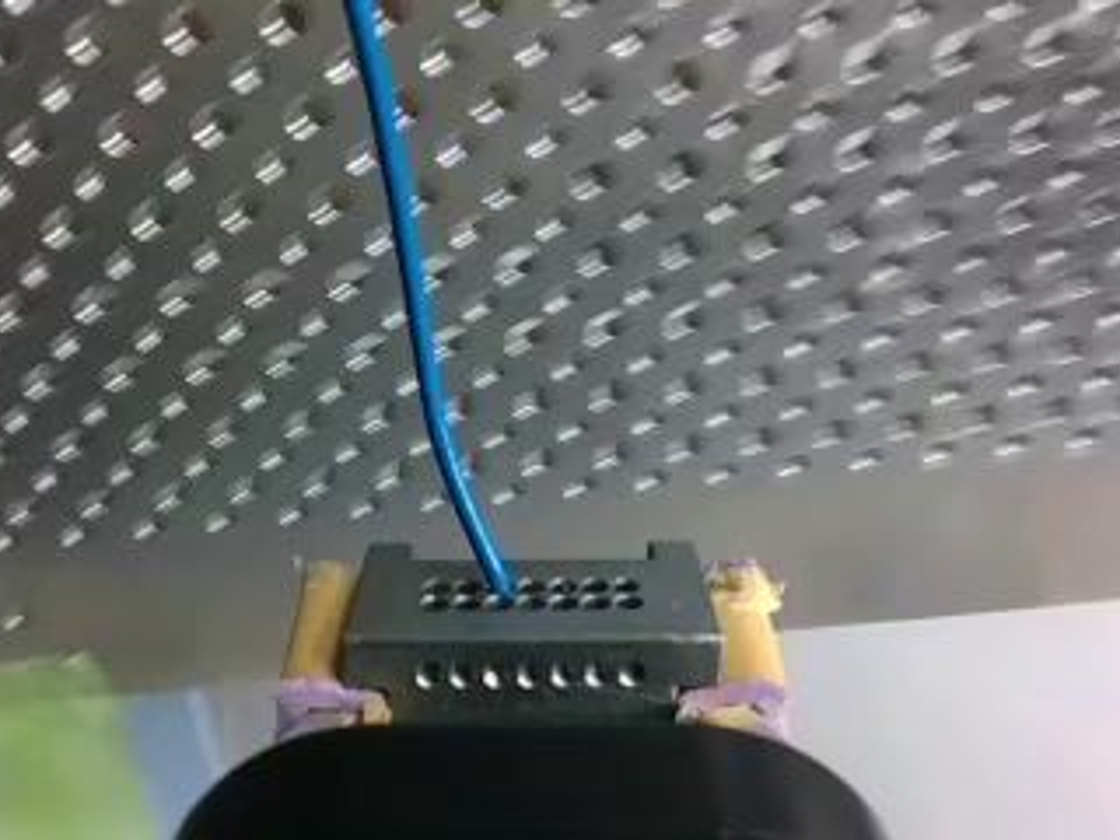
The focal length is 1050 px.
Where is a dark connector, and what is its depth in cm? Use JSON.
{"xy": [519, 631], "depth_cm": 10.2}
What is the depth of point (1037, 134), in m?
0.238
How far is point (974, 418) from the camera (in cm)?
28.6
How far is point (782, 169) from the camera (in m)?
0.240
